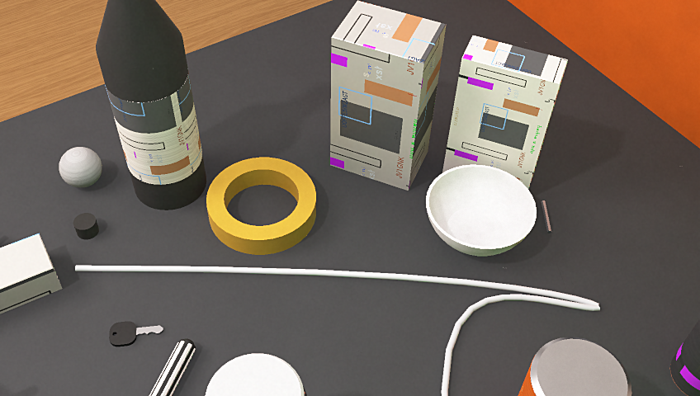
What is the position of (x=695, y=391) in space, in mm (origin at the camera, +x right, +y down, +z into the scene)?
(297, 167, 673)

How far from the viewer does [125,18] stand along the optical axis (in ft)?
2.131

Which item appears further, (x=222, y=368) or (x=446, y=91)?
(x=446, y=91)

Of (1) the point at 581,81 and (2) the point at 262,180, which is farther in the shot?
(1) the point at 581,81

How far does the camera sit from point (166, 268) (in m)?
0.756

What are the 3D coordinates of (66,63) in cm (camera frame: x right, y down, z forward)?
(-84.1, -39.8, 231.9)

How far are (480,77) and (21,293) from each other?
47.0cm

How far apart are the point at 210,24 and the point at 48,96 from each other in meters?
0.546

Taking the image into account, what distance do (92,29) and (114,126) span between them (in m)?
1.689

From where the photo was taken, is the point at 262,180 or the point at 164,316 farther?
the point at 262,180

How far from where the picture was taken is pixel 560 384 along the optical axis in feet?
1.872

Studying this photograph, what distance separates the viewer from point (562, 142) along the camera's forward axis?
89.0 centimetres

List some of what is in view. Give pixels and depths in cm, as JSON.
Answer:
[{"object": "ball", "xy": [80, 167], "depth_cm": 79.7}, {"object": "box", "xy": [503, 107], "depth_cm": 75.1}]

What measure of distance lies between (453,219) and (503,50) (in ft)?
0.589

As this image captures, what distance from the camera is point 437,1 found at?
3.482 feet

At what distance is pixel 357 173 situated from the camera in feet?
2.783

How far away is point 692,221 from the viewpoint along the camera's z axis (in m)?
0.819

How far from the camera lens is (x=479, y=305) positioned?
2.419ft
